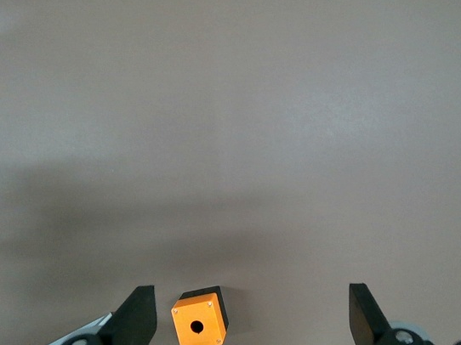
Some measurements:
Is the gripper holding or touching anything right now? No, its fingers are spread apart and don't appear to be holding or touching anything.
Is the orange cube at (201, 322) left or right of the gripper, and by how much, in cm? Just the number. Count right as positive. -10.6
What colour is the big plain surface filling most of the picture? Greyish beige
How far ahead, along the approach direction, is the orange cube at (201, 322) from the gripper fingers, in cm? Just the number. 35.1
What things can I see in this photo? There is an orange and black block with a dark round spot on it, and two dark gripper fingers, against a plain surface.
